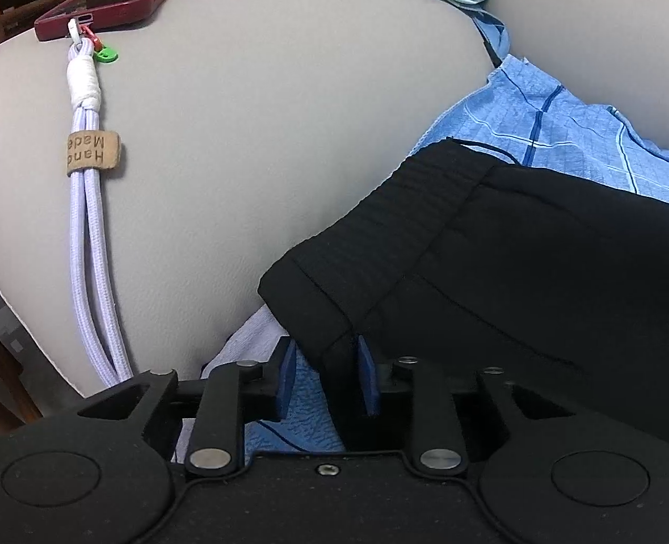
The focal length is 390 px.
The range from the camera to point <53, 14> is 164 millimetres.
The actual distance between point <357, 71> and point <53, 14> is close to 224 millimetres.
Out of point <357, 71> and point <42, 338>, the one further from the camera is point <357, 71>.
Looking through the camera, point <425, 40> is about 333 millimetres away.
